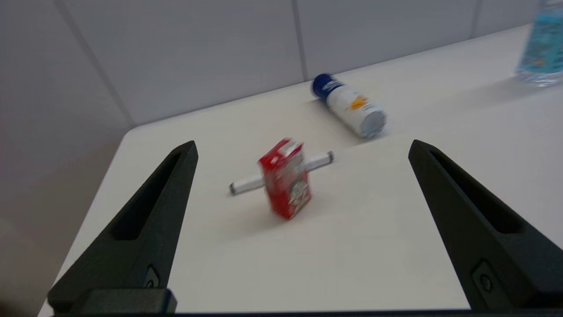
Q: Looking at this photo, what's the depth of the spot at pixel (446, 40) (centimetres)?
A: 65.2cm
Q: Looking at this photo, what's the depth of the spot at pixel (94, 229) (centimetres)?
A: 39.1cm
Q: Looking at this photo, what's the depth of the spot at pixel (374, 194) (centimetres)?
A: 34.6cm
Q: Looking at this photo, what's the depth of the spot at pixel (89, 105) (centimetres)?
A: 57.7cm
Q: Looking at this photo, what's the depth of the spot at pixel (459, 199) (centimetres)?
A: 8.8cm
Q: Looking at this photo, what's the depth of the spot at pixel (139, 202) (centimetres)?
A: 8.6cm
